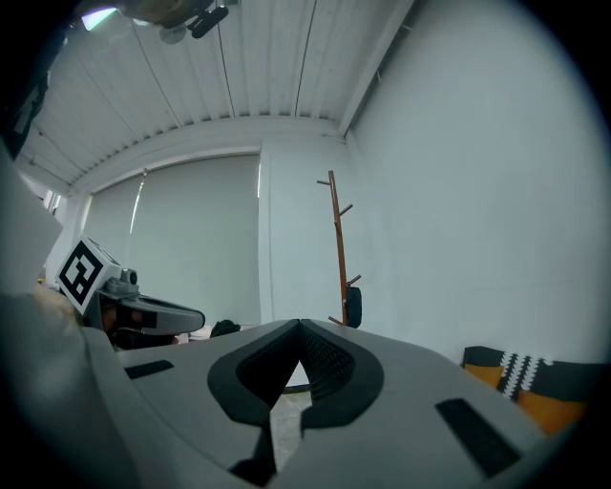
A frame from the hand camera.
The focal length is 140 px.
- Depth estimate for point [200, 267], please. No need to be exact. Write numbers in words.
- One thousand two hundred thirty-two millimetres.
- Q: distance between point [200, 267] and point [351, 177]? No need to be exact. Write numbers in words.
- One thousand eight hundred eighteen millimetres.
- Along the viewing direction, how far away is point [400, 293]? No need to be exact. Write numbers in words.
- Nine hundred eighty-four millimetres.
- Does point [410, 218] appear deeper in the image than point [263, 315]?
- No.
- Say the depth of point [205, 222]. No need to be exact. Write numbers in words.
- One thousand three hundred thirteen millimetres.
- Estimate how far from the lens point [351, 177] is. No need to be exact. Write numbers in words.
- One thousand four hundred forty-one millimetres.
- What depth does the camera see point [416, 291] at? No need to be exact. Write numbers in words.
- Eight hundred forty-three millimetres.
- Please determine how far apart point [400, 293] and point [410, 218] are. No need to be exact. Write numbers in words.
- Five hundred eighty-one millimetres.
